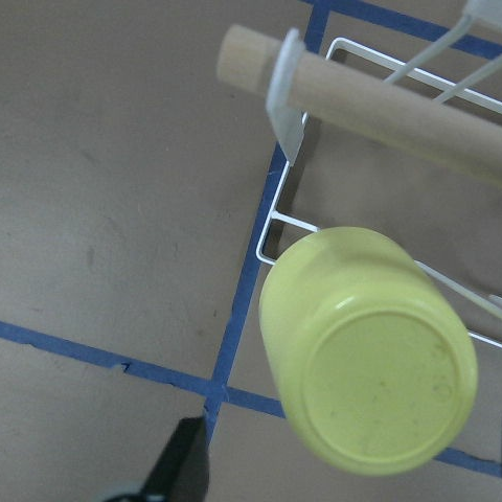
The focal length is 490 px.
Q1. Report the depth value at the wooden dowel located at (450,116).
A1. 0.111 m.

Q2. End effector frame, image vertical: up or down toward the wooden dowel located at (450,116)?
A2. Up.

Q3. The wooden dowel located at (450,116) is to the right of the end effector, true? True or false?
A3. True.

